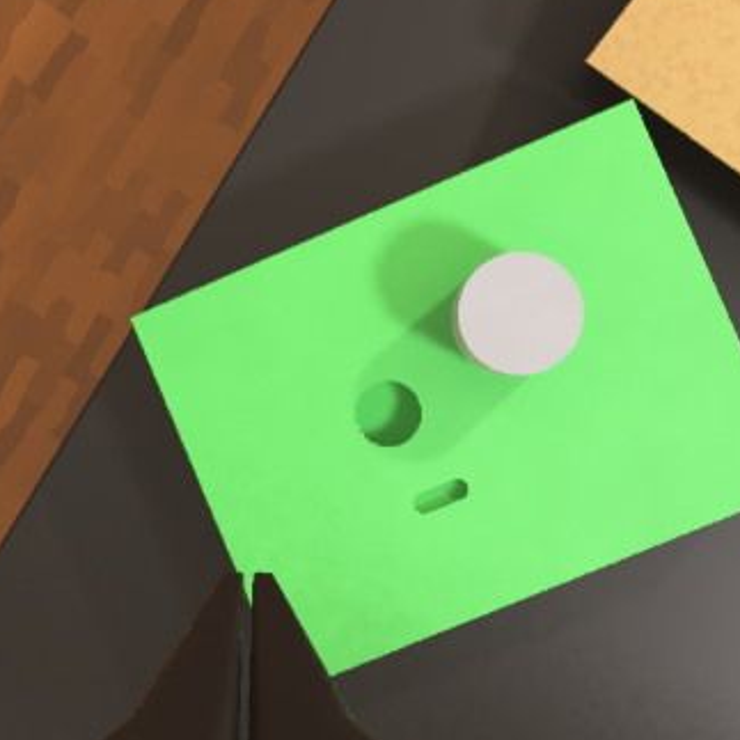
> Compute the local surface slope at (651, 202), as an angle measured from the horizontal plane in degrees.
0°.
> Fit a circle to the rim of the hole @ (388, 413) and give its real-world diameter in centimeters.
2 cm.
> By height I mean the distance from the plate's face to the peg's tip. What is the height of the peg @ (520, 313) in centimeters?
3 cm.
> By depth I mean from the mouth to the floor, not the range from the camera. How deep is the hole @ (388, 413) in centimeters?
1 cm.
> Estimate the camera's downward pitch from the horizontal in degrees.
90°.
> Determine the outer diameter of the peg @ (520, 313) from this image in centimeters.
4 cm.
